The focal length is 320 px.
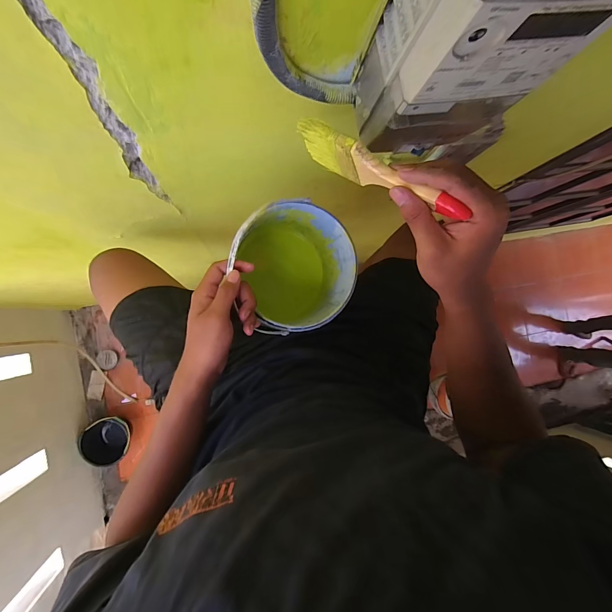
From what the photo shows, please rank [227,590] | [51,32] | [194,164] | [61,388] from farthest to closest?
[61,388] > [194,164] > [51,32] > [227,590]

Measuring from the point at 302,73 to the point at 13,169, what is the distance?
408mm

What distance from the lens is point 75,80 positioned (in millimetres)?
311

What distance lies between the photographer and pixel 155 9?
0.257 metres

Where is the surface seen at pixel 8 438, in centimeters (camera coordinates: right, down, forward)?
(-129.0, 57.6, 140.9)

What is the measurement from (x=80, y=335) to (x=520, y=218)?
265.4cm

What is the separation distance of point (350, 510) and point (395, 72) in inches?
13.89

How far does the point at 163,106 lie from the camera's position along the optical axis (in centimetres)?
37.2

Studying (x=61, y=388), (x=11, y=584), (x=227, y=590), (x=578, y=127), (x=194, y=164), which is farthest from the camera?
(x=61, y=388)

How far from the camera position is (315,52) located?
0.327m

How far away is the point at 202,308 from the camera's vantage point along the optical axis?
36.6 cm

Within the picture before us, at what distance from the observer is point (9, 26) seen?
0.245 meters

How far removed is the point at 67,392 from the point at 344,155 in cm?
217.7

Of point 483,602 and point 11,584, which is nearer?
point 483,602

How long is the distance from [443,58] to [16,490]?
6.424 ft

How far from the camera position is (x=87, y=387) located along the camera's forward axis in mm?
2026

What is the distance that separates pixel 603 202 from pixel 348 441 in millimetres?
2212

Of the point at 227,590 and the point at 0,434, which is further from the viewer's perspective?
the point at 0,434

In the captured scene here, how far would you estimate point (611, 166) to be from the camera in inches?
40.23

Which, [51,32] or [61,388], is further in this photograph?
[61,388]

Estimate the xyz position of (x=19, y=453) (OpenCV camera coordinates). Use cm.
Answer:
(-126.7, 65.3, 143.3)

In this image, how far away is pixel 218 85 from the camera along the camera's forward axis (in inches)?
13.85

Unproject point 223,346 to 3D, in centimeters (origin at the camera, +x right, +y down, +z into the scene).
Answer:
(-9.3, 4.5, 36.4)
